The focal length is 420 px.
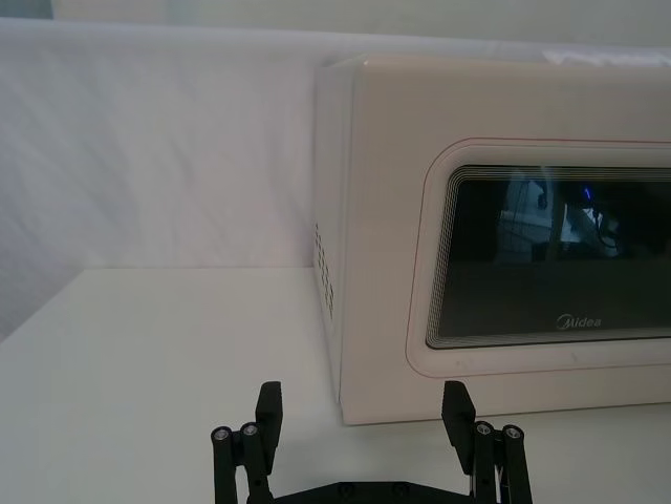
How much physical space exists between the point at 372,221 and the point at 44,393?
11.35 inches

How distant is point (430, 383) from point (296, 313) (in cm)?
20.2

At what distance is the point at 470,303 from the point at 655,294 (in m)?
0.14

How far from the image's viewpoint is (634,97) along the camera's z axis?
218 mm

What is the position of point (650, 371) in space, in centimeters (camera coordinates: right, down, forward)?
(23.1, 8.8, 30.6)

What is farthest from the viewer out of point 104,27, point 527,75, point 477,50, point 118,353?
point 477,50

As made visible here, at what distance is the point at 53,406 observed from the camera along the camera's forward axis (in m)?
0.30

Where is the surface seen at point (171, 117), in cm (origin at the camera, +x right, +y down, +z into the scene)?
(-19.2, -15.4, 47.1)

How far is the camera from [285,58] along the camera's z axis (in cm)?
46.3

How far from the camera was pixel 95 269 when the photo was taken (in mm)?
526

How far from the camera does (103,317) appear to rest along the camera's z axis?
1.384 feet

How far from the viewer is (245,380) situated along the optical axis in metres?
0.34

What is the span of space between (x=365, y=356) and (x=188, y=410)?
0.474 feet

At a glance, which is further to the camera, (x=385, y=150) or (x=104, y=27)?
(x=104, y=27)

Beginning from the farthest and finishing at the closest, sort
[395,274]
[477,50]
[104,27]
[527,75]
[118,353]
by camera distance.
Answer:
[477,50] > [104,27] > [118,353] > [395,274] > [527,75]

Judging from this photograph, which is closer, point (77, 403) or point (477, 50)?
point (77, 403)

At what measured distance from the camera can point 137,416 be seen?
0.975 feet

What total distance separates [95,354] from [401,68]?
34.4cm

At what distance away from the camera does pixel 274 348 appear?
38.5 cm

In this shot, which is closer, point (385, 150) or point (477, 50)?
point (385, 150)

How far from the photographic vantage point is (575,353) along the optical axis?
29.0 centimetres

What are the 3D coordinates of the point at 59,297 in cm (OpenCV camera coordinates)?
(-31.1, 5.0, 45.7)

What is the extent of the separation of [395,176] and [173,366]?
10.10 inches
